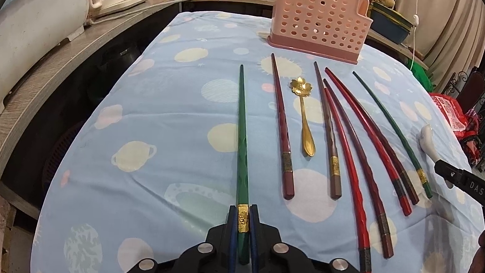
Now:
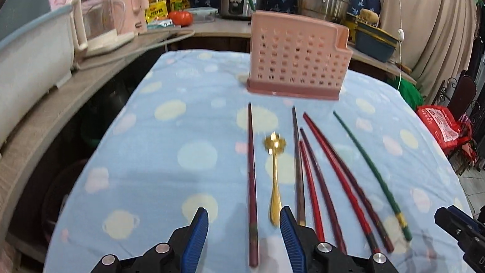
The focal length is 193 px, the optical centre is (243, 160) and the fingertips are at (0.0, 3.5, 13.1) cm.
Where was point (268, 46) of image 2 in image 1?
[293, 4]
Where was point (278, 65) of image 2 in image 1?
[301, 22]
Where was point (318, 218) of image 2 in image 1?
[349, 155]
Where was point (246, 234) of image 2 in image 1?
[279, 164]
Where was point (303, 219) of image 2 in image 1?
[336, 154]
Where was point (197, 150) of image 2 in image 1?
[222, 87]
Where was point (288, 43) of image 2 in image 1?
[312, 3]
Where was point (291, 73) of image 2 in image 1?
[314, 31]
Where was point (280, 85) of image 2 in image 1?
[302, 42]
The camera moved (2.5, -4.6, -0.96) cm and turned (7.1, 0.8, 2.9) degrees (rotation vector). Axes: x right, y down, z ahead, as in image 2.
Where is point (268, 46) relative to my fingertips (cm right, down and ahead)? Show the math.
In image 1: (293, 4)
Lens distortion: too large to triangulate
Depth: about 26.7 cm
Right of the camera: about 4.1 cm
Down from the camera: about -18.2 cm
Offset = (right, down, depth) - fingertips = (4.1, -18.2, 26.7) - (0.0, 3.5, 13.1) = (4.1, -21.7, 13.6) cm
Between the fingers? no
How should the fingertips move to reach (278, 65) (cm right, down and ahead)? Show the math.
In image 1: (301, 22)
Lens distortion: too large to triangulate
Depth: about 29.0 cm
Right of the camera: about 5.9 cm
Down from the camera: about -15.8 cm
Offset = (right, down, depth) - fingertips = (5.9, -15.8, 29.0) - (0.0, 3.5, 13.1) = (5.9, -19.3, 15.9) cm
Between the fingers? no
